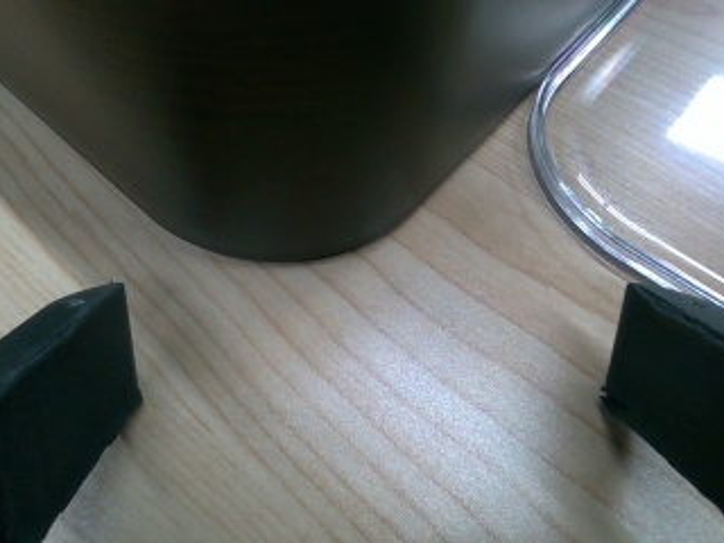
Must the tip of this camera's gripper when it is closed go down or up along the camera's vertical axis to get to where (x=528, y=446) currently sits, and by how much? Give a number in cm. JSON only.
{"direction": "down", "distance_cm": 2.6}

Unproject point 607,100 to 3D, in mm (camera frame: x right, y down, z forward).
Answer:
(64, -45, 132)

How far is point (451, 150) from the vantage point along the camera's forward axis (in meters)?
0.105

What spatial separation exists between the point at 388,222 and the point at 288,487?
0.183 ft

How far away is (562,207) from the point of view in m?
0.114

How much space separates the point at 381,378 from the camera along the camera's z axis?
0.096 metres

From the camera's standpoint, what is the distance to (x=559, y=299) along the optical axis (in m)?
0.106

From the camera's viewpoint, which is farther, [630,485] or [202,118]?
[630,485]

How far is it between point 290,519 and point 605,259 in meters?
0.084

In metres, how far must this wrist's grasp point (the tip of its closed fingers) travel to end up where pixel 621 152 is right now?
0.072

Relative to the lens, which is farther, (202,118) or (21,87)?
(21,87)

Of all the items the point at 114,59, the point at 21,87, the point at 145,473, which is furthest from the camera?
the point at 21,87

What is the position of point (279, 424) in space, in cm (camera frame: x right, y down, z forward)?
(-1.6, 2.9, 9.1)

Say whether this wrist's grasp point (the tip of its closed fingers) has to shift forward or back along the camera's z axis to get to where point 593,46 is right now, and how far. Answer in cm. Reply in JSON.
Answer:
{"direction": "forward", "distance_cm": 2.6}

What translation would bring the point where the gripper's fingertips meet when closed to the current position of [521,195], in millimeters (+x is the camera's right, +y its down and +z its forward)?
(36, -24, 4)

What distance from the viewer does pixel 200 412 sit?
9.1cm

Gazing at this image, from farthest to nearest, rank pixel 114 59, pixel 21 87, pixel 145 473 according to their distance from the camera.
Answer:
pixel 21 87
pixel 145 473
pixel 114 59

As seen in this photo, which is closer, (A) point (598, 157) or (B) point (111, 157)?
(B) point (111, 157)

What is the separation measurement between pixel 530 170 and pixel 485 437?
64mm

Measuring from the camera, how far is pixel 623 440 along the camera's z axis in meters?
0.094

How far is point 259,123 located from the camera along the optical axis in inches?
2.71

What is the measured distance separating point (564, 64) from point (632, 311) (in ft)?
0.272

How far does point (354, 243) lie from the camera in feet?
0.345

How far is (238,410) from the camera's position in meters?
0.092

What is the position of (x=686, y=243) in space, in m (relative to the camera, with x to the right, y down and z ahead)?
(0.072, -0.006, 0.114)

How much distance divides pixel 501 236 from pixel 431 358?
3.3 centimetres

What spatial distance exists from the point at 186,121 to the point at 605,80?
11.6cm
